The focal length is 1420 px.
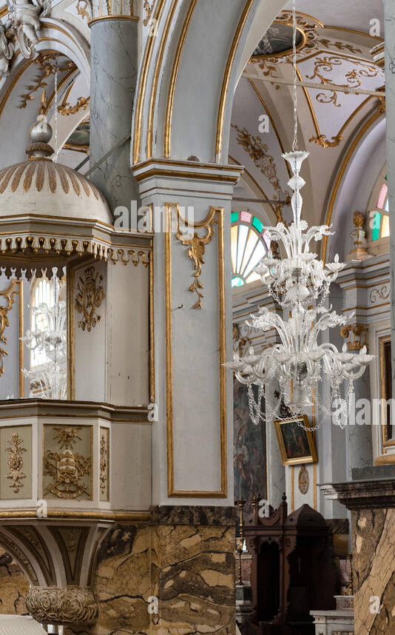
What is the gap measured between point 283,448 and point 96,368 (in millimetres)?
9312

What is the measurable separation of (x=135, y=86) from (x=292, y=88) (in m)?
7.04

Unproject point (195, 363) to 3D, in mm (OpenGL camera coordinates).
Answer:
(-13, -319, -10004)

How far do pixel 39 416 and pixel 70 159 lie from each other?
36.6 ft

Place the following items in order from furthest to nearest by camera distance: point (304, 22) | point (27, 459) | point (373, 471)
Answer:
point (304, 22), point (27, 459), point (373, 471)

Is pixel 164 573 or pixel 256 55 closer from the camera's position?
pixel 164 573

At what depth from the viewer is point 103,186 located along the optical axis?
1028cm

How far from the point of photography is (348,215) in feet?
60.2

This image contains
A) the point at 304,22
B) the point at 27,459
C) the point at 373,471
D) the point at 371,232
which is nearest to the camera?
the point at 373,471

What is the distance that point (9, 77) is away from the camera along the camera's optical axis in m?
12.8

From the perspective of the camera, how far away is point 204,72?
1020cm

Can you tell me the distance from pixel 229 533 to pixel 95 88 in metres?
3.39

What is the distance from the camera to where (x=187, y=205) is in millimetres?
10165

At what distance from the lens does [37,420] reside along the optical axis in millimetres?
9331

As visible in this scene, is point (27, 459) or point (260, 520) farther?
point (260, 520)

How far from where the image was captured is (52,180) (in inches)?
385

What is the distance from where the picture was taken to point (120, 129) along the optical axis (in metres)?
10.3

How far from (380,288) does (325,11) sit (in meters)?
3.95

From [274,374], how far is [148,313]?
11.5 ft

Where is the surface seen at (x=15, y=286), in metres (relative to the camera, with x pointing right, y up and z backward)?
(-1.74, 0.29, -13.56)

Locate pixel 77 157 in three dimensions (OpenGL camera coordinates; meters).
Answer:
(-1.70, 2.27, -20.02)

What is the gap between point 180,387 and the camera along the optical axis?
991cm

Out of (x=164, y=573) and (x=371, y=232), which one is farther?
(x=371, y=232)
